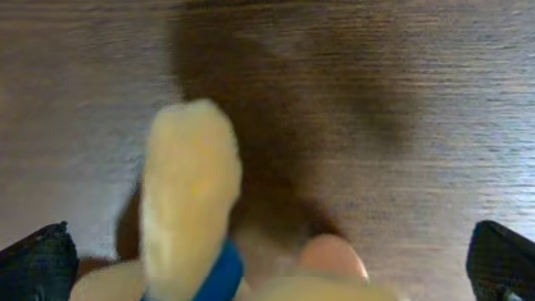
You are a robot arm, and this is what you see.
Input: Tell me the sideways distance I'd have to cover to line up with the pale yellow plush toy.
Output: Left by 19mm.
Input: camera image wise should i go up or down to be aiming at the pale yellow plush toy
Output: Up.
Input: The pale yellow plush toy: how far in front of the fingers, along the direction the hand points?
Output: 10mm.
